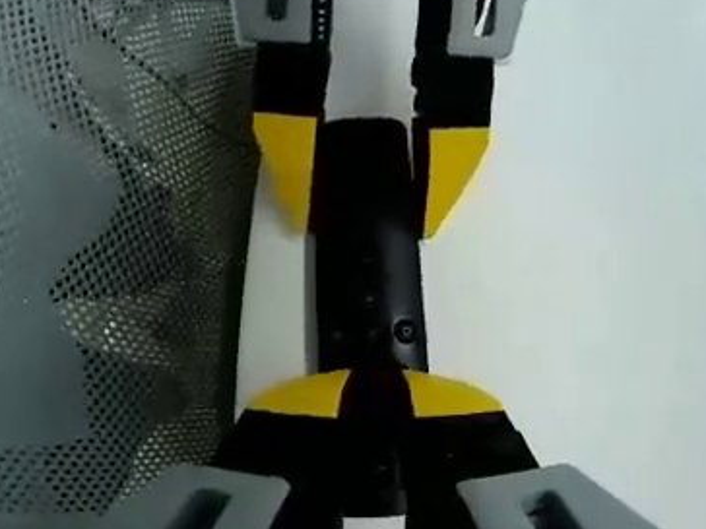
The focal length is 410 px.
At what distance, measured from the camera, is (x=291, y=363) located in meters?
0.147

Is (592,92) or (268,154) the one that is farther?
(592,92)

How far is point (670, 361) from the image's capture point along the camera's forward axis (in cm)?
13.9

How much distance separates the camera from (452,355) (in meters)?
0.146

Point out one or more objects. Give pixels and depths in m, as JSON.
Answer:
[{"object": "remote", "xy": [367, 278], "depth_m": 0.141}]

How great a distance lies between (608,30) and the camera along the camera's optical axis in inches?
7.14

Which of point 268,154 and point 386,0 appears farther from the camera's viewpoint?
point 386,0

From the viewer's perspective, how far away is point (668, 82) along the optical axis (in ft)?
0.563

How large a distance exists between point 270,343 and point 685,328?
0.595 feet

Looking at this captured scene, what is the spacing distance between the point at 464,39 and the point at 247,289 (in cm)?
11.7

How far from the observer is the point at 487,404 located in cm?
8.9

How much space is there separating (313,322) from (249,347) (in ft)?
0.086

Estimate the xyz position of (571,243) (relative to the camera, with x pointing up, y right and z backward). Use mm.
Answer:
(6, 91, -154)

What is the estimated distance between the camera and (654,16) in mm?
186

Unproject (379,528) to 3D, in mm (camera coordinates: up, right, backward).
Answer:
(-101, 8, -131)

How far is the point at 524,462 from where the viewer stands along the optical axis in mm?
68

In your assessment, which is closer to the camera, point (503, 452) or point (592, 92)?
point (503, 452)

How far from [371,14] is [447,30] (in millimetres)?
105
